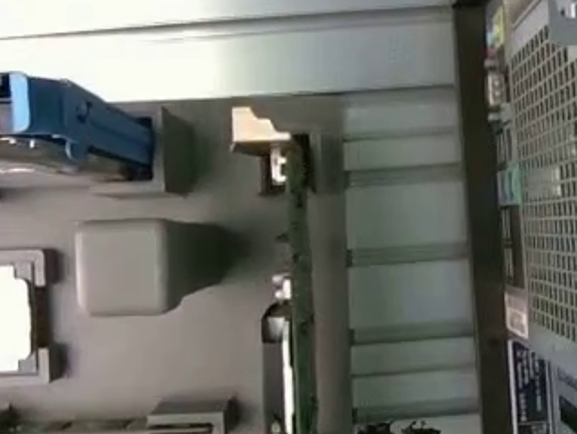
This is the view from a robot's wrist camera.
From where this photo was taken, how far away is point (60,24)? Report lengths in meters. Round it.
Approx. 0.37 m.
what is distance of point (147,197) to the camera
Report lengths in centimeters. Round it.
Approx. 35 cm.
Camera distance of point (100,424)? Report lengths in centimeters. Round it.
Approx. 36 cm.
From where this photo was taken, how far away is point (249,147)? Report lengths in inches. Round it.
Approx. 10 in.
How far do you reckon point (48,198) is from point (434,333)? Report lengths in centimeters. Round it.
Approx. 20 cm.
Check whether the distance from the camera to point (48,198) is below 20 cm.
No.
